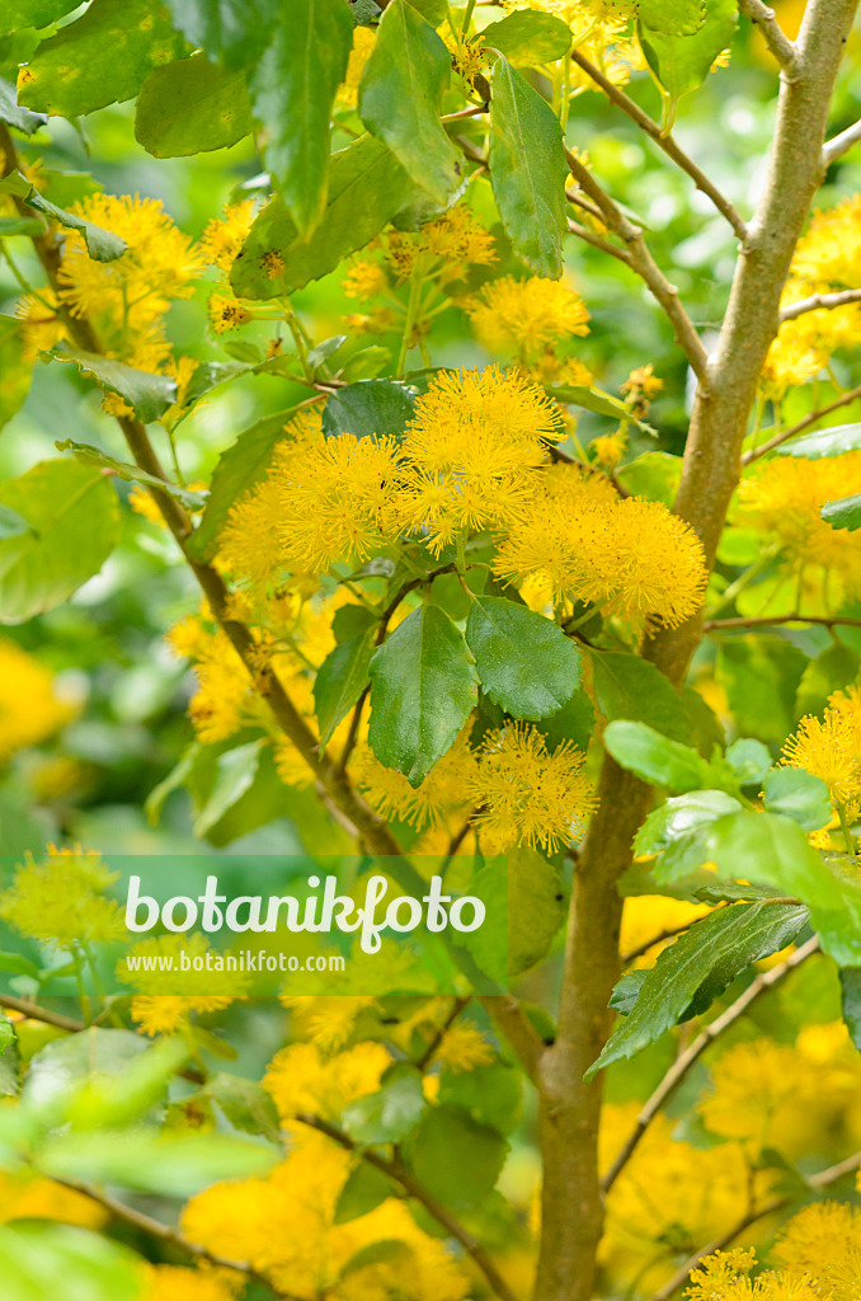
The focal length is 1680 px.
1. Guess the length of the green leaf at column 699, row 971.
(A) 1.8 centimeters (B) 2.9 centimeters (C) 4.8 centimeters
C
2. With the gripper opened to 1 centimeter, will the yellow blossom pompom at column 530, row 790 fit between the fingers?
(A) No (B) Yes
A
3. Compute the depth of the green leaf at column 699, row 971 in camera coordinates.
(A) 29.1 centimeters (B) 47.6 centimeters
A
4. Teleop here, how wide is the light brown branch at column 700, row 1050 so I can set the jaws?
0.4 centimeters.
